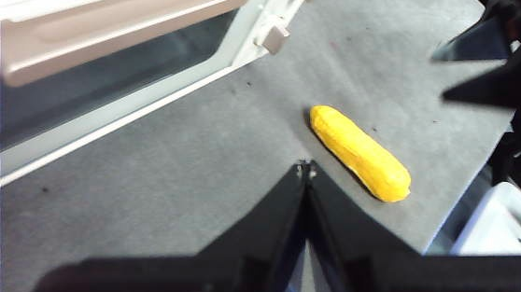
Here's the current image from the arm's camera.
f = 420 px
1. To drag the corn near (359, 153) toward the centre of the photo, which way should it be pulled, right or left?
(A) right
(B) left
B
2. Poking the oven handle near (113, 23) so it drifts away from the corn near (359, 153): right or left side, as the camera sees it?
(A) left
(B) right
B
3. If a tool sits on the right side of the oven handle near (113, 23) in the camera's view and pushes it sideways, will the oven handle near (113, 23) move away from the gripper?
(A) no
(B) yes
B
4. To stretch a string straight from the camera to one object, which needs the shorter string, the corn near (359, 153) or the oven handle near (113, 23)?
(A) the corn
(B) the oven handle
B
